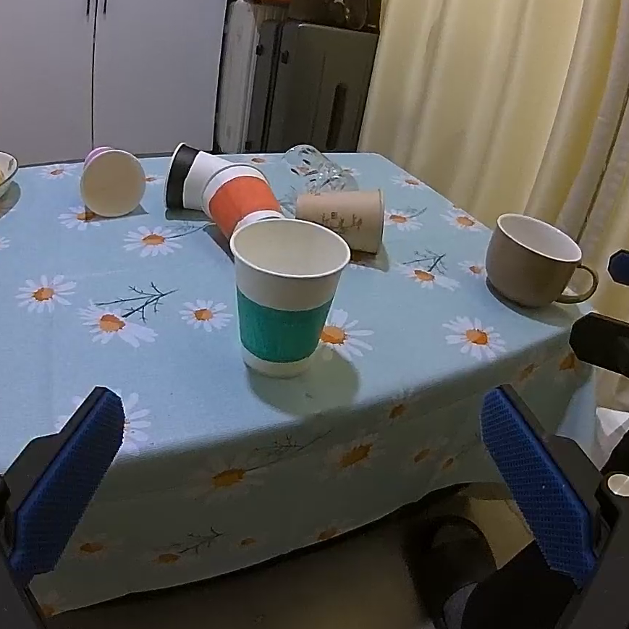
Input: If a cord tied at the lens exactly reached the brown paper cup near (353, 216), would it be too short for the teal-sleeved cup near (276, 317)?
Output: no
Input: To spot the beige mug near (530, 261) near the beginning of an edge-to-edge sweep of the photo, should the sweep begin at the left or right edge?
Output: right
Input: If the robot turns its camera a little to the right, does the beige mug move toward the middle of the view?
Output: yes
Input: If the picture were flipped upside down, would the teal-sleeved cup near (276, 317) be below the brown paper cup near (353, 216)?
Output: no
